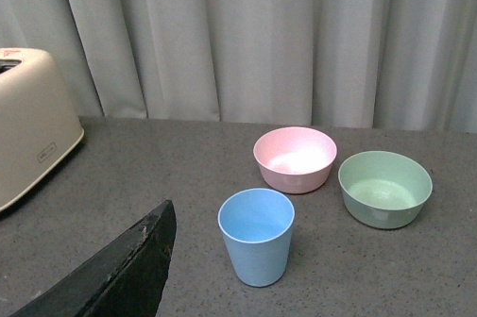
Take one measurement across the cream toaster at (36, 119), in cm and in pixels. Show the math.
Real size: about 19.7 cm
Endpoints: (36, 49), (36, 183)
Size in the image = 183 - 49 = 134 px
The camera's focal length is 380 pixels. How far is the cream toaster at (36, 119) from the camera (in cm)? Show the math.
Distance from the camera = focal length * real size / size in the image = 380 * 19.7 / 134 = 55.9 cm
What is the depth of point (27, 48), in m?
0.63
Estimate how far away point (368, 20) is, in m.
0.58
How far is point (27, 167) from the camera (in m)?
0.51
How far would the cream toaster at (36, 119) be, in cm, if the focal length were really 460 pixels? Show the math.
Distance from the camera = focal length * real size / size in the image = 460 * 19.7 / 134 = 67.6 cm
